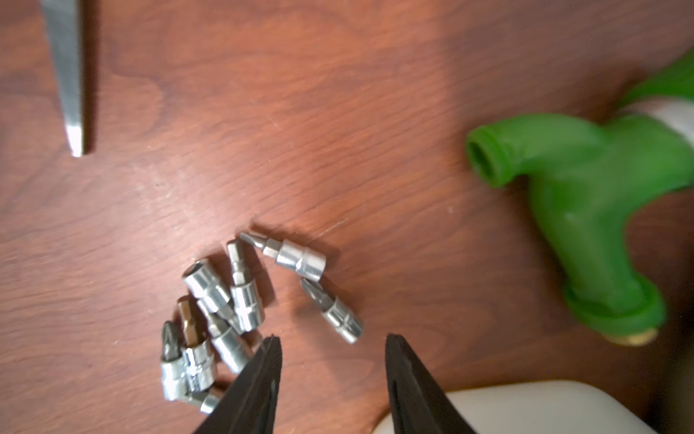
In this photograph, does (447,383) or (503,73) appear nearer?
(503,73)

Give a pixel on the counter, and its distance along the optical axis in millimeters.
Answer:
(338,112), 85 millimeters

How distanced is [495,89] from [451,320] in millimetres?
94

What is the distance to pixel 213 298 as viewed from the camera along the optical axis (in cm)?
9.5

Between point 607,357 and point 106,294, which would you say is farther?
point 607,357

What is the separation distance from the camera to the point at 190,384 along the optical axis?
10.6cm

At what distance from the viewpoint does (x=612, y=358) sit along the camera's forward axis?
13.5 cm

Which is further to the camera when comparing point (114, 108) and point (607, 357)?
point (607, 357)

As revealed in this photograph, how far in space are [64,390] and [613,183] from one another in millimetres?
235

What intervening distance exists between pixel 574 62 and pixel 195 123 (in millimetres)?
133

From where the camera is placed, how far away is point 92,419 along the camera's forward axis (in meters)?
0.120

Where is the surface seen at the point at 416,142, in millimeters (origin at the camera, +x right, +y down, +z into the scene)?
(30, -24, 90)

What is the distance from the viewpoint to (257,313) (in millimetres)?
99

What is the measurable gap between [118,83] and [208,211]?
46 millimetres

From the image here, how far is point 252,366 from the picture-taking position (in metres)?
0.078

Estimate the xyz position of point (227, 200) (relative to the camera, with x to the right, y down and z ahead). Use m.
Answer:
(-0.040, -0.004, 0.091)

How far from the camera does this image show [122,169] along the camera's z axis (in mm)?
85

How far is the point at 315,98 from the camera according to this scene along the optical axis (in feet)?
0.271
